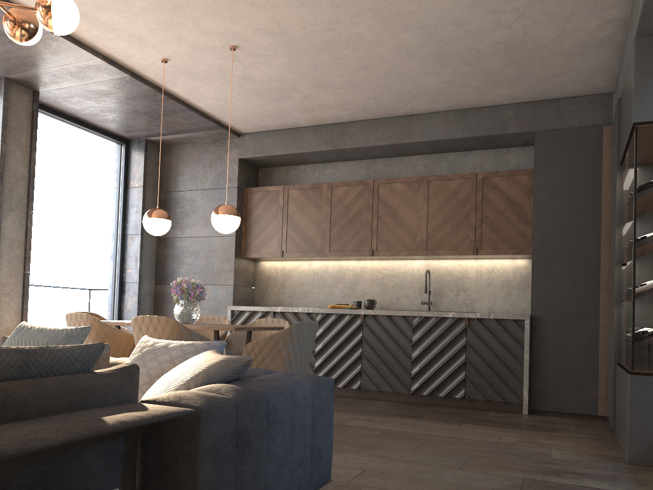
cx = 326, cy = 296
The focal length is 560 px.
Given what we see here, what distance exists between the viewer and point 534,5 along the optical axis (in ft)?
12.7

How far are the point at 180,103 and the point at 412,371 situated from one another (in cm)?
367

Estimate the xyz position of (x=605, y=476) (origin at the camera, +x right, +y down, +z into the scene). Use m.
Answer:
(1.61, 1.04, 3.25)

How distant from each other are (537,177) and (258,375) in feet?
13.0

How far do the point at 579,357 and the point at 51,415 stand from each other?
4.87 metres

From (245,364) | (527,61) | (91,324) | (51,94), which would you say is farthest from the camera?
(51,94)

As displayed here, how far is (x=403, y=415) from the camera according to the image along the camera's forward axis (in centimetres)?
507

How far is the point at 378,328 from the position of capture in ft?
19.6

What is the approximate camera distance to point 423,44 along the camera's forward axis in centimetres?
449

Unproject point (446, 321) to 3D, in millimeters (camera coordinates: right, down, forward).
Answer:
(1219, 256, 5710)

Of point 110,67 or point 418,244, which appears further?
point 418,244

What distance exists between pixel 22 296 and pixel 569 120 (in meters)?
5.58

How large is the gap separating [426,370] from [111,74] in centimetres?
413

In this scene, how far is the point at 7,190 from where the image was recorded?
5355 millimetres

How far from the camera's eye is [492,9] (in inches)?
155

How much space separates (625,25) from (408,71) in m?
1.69

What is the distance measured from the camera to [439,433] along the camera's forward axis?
4330 millimetres

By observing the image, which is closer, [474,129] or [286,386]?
[286,386]

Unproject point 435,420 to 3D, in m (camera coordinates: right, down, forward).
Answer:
(0.95, 1.07, 4.87)

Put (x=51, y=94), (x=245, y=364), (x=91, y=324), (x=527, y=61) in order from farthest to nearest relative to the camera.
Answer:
(x=51, y=94), (x=527, y=61), (x=91, y=324), (x=245, y=364)

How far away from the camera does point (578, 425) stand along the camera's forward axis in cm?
486

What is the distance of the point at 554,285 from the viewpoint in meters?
5.37

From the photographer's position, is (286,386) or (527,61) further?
(527,61)
